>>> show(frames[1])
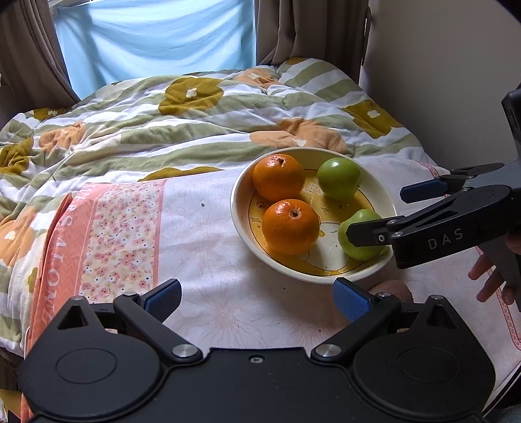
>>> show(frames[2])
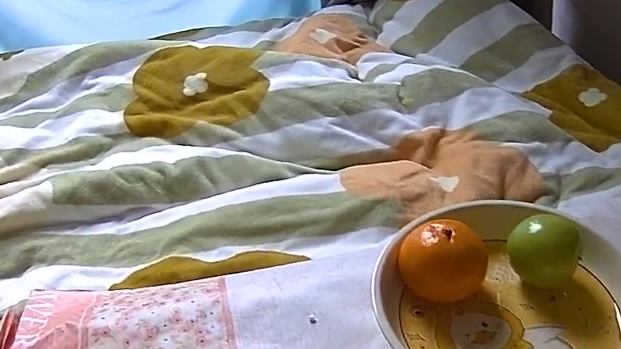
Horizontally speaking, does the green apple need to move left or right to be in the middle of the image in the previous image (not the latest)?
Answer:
left
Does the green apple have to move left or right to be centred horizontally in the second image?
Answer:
left
